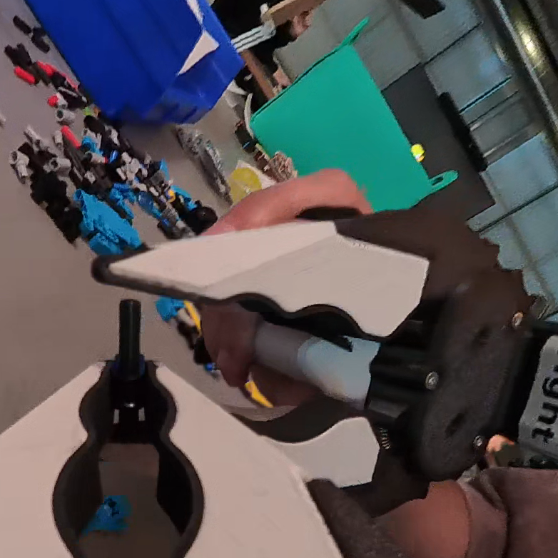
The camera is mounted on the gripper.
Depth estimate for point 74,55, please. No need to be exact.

Around 50 centimetres

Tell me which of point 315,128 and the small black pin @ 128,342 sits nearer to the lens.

The small black pin @ 128,342

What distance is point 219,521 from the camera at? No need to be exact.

Around 8 centimetres

